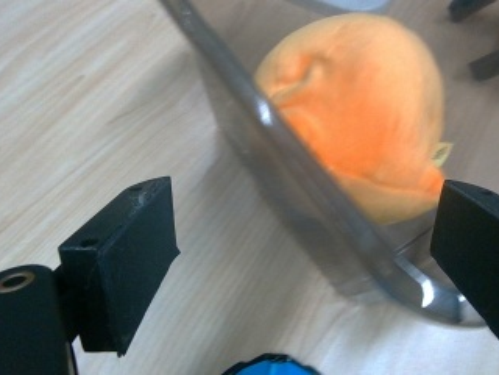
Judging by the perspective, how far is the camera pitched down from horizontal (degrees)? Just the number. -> 64
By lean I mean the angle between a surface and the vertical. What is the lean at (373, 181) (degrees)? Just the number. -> 54
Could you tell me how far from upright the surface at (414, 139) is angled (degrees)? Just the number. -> 52
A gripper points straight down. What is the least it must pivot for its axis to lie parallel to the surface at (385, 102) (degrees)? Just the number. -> 69
